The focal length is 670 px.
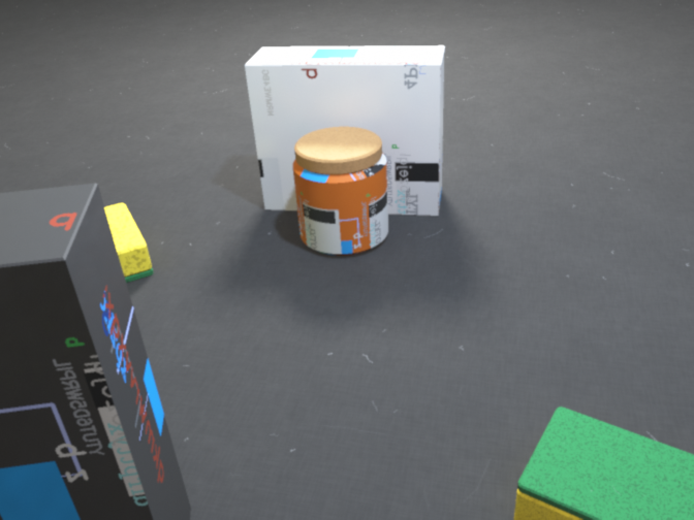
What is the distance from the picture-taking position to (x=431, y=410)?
47.2 cm

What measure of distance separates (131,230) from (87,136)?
37.6 cm

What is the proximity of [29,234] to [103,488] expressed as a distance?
124mm

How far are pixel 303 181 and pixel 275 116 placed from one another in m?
0.098

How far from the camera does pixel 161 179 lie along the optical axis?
82.0cm

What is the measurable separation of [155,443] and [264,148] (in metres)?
0.409

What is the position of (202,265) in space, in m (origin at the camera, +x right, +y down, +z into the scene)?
(-0.138, 0.005, 0.649)

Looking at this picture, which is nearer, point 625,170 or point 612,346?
point 612,346

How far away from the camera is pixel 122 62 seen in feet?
4.141

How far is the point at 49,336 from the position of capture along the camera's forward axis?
259 mm

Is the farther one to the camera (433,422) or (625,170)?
(625,170)

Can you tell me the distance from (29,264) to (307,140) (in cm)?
41.5

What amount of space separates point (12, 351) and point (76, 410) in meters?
0.037

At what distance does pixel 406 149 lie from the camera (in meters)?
0.668

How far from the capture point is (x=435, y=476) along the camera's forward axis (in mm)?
424

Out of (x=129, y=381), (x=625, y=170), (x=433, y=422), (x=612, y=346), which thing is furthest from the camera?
(x=625, y=170)

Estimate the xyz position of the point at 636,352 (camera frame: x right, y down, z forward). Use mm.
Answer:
(220, 70, 509)

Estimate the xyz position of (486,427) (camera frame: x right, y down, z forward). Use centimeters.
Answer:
(9.5, 11.4, 45.5)

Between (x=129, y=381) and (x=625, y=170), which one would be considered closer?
(x=129, y=381)

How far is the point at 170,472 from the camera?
0.371 m

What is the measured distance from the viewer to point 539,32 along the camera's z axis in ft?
4.178

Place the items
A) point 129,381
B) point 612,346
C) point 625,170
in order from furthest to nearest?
point 625,170, point 612,346, point 129,381

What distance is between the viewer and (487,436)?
44.8cm
